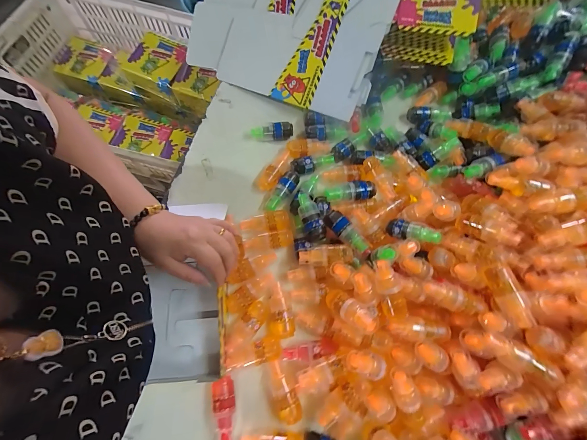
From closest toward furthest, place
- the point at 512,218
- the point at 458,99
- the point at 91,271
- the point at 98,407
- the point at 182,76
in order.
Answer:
1. the point at 98,407
2. the point at 91,271
3. the point at 512,218
4. the point at 458,99
5. the point at 182,76

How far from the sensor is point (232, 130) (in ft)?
1.757

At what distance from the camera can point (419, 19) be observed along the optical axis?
18.49 inches

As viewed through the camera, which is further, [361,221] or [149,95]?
[149,95]

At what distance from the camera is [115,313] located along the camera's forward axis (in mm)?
273

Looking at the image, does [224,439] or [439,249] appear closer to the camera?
[224,439]

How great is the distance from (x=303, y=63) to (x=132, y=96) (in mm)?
554

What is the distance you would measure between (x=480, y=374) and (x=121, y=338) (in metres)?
0.403

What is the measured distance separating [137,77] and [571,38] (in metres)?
0.905

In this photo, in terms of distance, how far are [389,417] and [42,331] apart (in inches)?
14.62

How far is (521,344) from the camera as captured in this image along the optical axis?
0.328m

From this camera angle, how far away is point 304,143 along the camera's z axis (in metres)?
0.497

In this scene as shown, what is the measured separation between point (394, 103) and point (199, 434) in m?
0.654

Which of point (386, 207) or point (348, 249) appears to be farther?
point (386, 207)

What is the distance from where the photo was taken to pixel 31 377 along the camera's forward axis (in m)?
0.179

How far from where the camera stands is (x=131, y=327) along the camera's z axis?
0.274 m

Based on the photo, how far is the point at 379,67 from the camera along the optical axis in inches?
21.90

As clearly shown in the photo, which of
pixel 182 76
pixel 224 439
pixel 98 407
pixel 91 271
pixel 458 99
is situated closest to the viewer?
pixel 98 407

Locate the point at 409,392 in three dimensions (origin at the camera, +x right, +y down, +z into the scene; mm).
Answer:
(141, 209, 334)

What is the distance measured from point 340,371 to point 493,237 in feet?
0.908

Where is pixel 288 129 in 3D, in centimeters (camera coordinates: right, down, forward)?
(-0.9, -16.8, 51.1)

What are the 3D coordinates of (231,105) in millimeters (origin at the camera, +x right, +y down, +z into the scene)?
(-123, -226, 545)

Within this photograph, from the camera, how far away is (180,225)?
33.9cm
